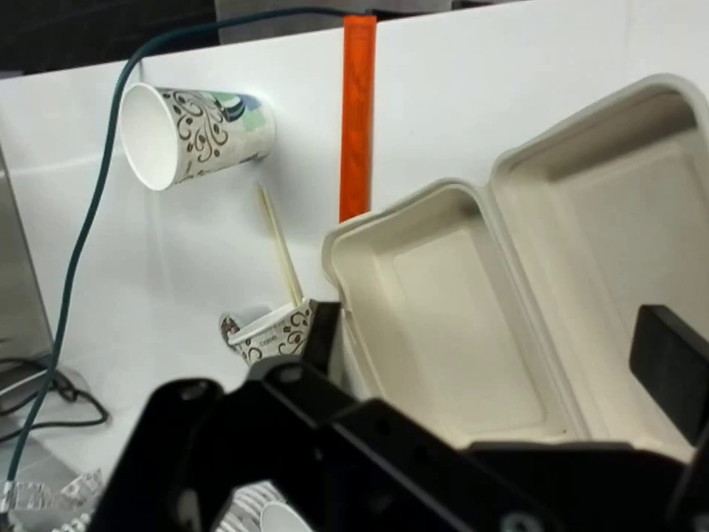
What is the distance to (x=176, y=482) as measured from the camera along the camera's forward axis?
8.6cm

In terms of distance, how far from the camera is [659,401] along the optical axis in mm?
140

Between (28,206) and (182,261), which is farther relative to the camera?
(28,206)

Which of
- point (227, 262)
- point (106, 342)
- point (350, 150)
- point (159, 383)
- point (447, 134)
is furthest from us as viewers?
point (106, 342)

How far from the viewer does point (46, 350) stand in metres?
1.16

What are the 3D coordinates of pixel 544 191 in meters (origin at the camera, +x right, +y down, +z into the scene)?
(0.112, -0.044, 0.314)

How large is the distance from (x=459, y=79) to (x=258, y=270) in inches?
12.69

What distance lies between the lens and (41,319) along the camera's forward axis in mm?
1142

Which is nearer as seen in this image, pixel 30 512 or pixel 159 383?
pixel 30 512

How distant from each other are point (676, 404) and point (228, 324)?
510 millimetres

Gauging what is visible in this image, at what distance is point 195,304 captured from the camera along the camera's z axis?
2.403ft

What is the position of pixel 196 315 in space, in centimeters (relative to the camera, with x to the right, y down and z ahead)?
(-21.2, 6.6, 73.9)

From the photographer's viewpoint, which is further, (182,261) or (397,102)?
(182,261)

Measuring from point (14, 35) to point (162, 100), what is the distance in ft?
6.85

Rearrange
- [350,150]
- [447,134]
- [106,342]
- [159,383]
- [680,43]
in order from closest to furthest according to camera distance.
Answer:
1. [680,43]
2. [447,134]
3. [350,150]
4. [159,383]
5. [106,342]

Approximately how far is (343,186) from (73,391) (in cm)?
84.1

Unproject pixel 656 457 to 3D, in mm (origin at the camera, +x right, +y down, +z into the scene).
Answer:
(51, 32, 89)

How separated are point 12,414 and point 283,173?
0.84m

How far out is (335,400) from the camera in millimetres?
105

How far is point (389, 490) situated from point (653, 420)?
27.2 centimetres

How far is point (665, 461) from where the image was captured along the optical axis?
0.09m

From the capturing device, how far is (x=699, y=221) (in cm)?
26.8

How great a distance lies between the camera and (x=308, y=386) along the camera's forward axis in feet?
0.37
